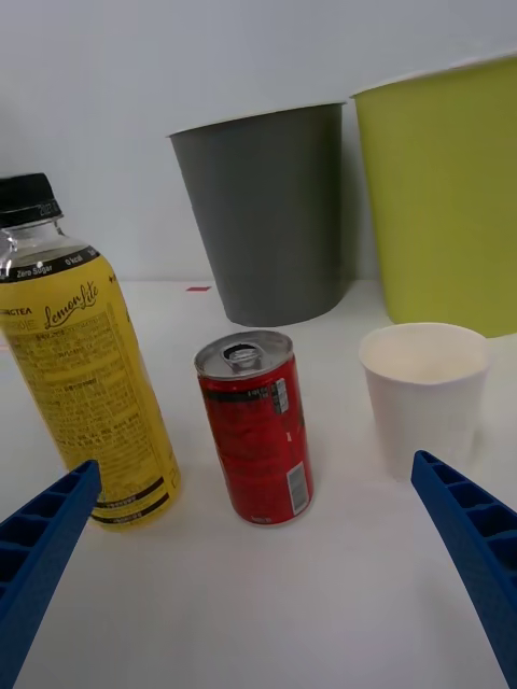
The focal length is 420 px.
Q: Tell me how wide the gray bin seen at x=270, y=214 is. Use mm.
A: approx. 168 millimetres
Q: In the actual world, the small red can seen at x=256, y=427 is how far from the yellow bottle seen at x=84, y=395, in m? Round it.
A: approx. 0.09 metres
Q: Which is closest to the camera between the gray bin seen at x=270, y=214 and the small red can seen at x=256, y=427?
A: the small red can
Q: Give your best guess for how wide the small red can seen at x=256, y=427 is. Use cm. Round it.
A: approx. 5 centimetres
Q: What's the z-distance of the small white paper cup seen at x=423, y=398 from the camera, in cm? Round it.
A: approx. 21 centimetres
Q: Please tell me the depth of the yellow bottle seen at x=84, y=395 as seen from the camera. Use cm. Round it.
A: approx. 22 centimetres
